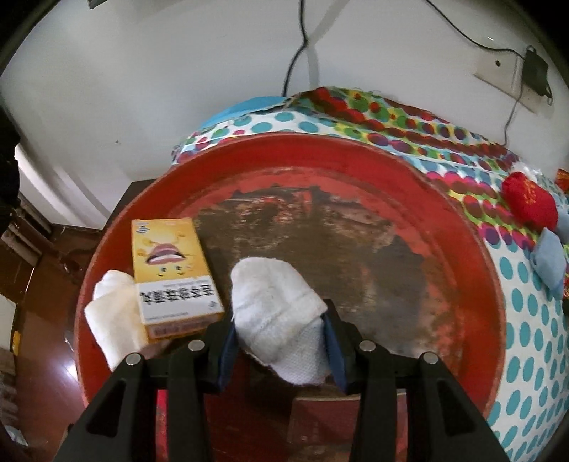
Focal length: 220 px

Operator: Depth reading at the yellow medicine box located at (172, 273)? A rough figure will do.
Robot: Approx. 12 cm
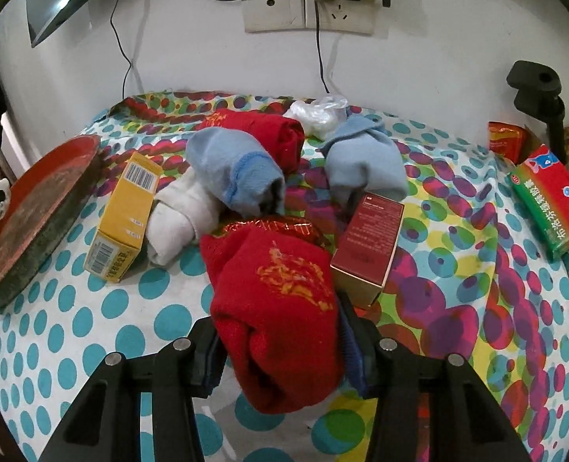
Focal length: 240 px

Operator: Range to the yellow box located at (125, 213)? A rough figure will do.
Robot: Approx. 12 cm
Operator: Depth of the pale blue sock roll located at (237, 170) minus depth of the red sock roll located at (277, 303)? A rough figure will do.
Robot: Approx. 4 cm
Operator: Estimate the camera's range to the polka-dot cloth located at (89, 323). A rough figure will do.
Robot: Approx. 12 cm
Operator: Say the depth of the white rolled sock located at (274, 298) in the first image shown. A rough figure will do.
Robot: Approx. 10 cm
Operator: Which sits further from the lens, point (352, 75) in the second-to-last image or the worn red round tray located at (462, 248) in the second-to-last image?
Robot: Point (352, 75) in the second-to-last image
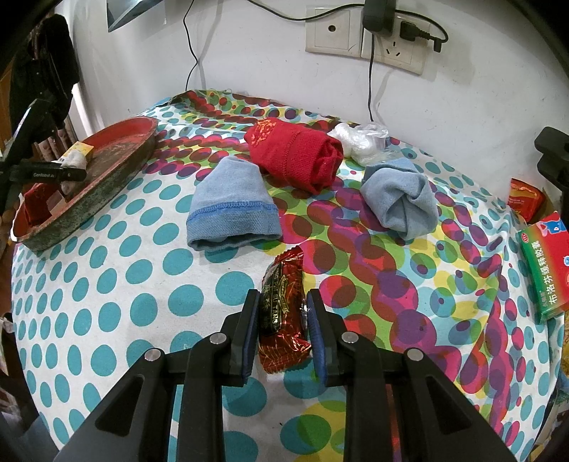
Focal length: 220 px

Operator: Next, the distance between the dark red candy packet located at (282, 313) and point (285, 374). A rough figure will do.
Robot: Approx. 4 cm
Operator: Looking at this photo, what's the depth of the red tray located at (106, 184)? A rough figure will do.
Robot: Approx. 18 cm
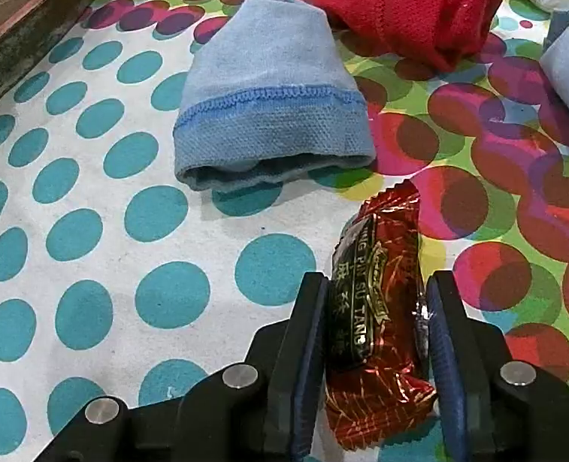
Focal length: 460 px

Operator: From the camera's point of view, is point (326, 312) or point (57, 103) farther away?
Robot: Point (57, 103)
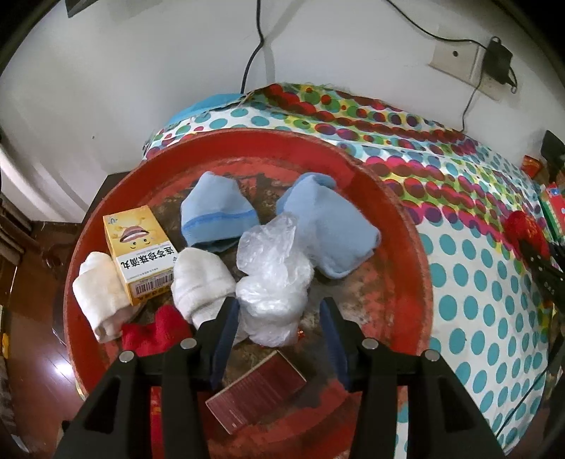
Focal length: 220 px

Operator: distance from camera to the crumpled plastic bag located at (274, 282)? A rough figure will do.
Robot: Approx. 12 cm
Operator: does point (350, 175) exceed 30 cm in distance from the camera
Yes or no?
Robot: No
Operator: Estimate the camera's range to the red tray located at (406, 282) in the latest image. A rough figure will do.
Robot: Approx. 14 cm
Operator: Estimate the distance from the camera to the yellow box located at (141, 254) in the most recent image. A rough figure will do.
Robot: Approx. 14 cm
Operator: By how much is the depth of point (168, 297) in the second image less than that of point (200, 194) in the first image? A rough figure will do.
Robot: 8 cm
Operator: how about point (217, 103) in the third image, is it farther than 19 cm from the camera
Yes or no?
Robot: Yes
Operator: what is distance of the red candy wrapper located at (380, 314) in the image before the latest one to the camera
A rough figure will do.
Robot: Approx. 11 cm
